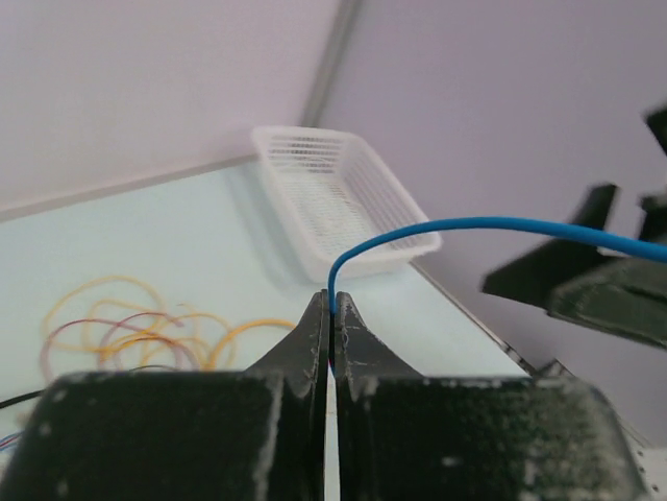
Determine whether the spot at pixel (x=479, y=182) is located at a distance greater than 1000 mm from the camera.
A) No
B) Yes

A

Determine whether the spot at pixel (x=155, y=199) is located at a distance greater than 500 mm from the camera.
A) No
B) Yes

B

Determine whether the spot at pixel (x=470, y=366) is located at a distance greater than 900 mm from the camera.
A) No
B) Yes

A

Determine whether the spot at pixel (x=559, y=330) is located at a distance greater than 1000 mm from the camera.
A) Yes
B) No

B

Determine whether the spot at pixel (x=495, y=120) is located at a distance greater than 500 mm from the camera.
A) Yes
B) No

A

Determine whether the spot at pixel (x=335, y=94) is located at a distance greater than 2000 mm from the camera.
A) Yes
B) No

B

